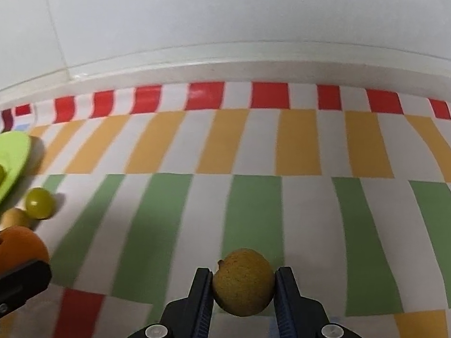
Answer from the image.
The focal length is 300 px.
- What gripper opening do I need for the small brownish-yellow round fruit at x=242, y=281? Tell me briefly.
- 23 mm or so.
